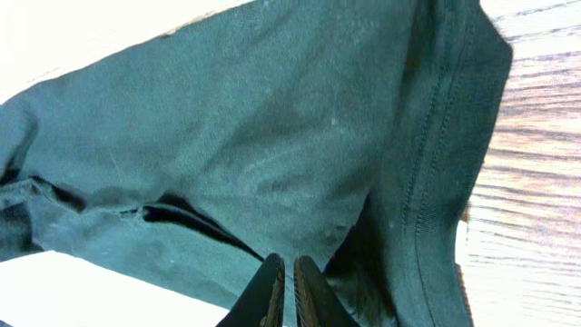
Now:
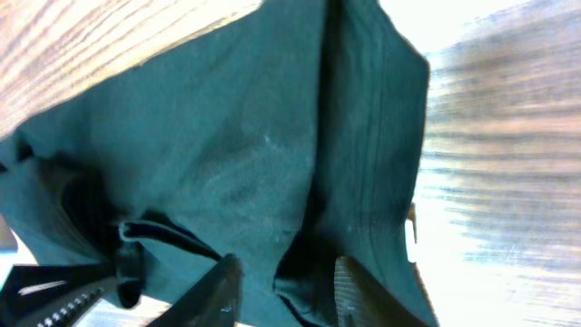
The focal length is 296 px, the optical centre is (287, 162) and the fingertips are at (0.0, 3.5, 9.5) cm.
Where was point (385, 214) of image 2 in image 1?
[435, 212]
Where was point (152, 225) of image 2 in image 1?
[173, 210]
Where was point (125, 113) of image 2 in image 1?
[148, 87]
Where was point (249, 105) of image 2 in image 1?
[306, 82]
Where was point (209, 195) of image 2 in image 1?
[245, 182]
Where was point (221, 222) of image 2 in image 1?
[257, 211]
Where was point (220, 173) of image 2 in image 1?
[266, 158]
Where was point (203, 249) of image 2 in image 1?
[230, 239]
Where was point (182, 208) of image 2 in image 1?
[207, 193]
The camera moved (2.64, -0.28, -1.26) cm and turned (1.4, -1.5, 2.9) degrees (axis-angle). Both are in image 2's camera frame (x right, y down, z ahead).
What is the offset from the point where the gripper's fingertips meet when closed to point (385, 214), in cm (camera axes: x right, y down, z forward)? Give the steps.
In image 1: (435, 212)
Lens distortion: small
Without the rotation = (435, 212) rotated by (-1.4, 1.5, -2.9) degrees = (448, 212)
Shift in x = 448 - 385 = 63 px
Pixels from centre = 448 - 287 = 161 px
Depth = (focal length * move right - pixels from centre * move ahead) / shift = (296 * 2.64 - 161 * (-1.26)) / 63 = (781.44 - (-202.86)) / 63 = 984.3 / 63 = 15.6 cm
Right of the camera = (x - centre x) * depth / focal length = (385 - 287) * 15.6 / 296 = 5.2 cm
Down from the camera = (y - centre y) * depth / focal length = (214 - 162) * 15.6 / 296 = 2.7 cm
From the fingertips = (right, down, depth) - fingertips = (5.2, 2.7, 15.6) - (0.0, 3.5, 9.5) = (5.2, -0.8, 6.1) cm
Would closing now pinch that exact spot? no
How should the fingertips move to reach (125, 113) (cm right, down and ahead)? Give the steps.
In image 1: (148, 87)
Lens distortion: small
Without the rotation = (148, 87) rotated by (-1.4, 1.5, -2.9) degrees = (155, 102)
Shift in x = 155 - 125 = 30 px
Pixels from centre = 155 - 287 = -132 px
Depth = (focal length * move right - pixels from centre * move ahead) / shift = (296 * 2.64 - (-132) * (-1.26)) / 30 = (781.44 - 166.32) / 30 = 615.12 / 30 = 20.5 cm
Right of the camera = (x - centre x) * depth / focal length = (125 - 287) * 20.5 / 296 = -11.2 cm
Down from the camera = (y - centre y) * depth / focal length = (113 - 162) * 20.5 / 296 = -3.4 cm
From the fingertips = (right, down, depth) - fingertips = (-11.2, -3.4, 20.5) - (0.0, 3.5, 9.5) = (-11.2, -6.9, 11.0) cm
Would closing now pinch that exact spot? no
